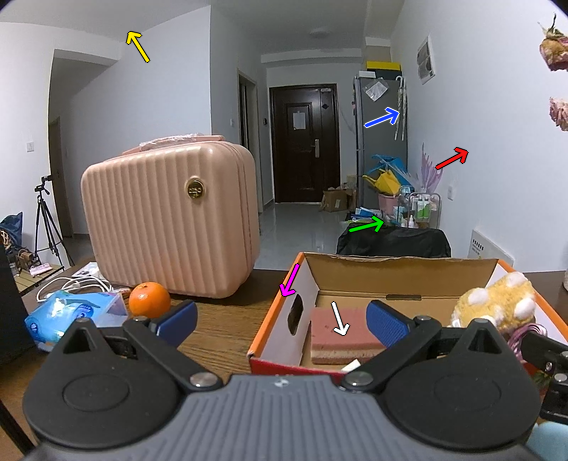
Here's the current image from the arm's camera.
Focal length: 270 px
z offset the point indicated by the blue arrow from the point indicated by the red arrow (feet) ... 4.0
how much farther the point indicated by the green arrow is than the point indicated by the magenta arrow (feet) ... 7.1
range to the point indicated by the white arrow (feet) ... 0.9
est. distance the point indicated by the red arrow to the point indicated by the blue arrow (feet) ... 4.8
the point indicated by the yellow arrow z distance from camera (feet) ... 6.9
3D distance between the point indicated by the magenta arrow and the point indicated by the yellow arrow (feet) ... 11.9
